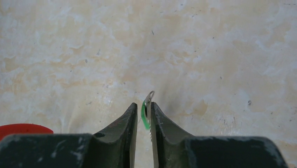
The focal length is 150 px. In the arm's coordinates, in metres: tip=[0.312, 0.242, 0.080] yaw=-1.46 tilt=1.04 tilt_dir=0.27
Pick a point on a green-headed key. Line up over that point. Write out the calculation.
Green-headed key: at (144, 113)
Going straight down, the gripper lands at: (157, 106)
Gap right in the picture ~ -0.017 m
Gap up in the picture ~ -0.010 m
Picture right, in the arm's axes = (cos(yaw), sin(yaw)) = (cos(-1.46), sin(-1.46)) = (0.111, -0.994)
Picture up, in the arm's axes = (-sin(yaw), cos(yaw)) = (0.994, 0.111)
Move = gap right * picture right + gap up * picture up = -0.017 * (0.111, -0.994) + (-0.010) * (0.994, 0.111) = (-0.012, 0.016) m
Goal = tip + move = (0.312, 0.242) + (-0.012, 0.016) = (0.300, 0.258) m
Distance to move = sqrt((-0.012)**2 + 0.016**2) = 0.02000 m
Already lined up (within 0.02 m)? 0.02000 >= 0.02, so no
